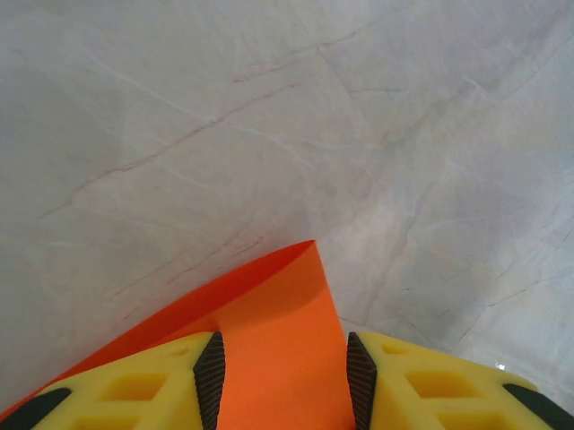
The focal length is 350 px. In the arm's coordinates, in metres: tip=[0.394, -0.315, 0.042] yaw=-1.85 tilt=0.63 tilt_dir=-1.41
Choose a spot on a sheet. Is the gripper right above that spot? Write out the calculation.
Sheet: pixel (279, 340)
Going straight down, the gripper lands at: (251, 320)
Offset right in the picture ≈ 0.010 m
Offset up in the picture ≈ -0.011 m
Picture right, in the arm's axes = (cos(yaw), sin(yaw)) = (cos(-1.85), sin(-1.85)) = (-0.276, -0.961)
Picture up, in the arm's axes = (-sin(yaw), cos(yaw)) = (0.961, -0.276)
Move = offset right * picture right + offset up * picture up = 0.010 * (-0.276, -0.961) + (-0.011) * (0.961, -0.276) = (-0.013, -0.007) m
Goal = tip + move = (0.394, -0.315) + (-0.013, -0.007) = (0.381, -0.322) m
Distance to move = sqrt((-0.013)^2 + (-0.007)^2) = 0.015 m
Lined up (within 0.02 m)? 0.015 < 0.02, so yes
